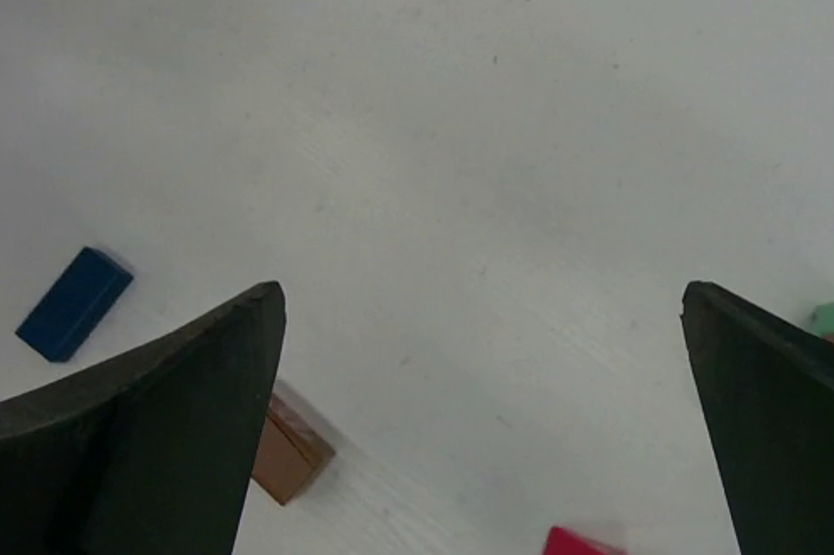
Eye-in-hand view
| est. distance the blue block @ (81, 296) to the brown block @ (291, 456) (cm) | 15.1 |
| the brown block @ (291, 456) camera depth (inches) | 12.8 |
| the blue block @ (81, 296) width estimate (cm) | 3.2 |
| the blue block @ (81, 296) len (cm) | 6.1 |
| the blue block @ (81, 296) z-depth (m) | 0.362 |
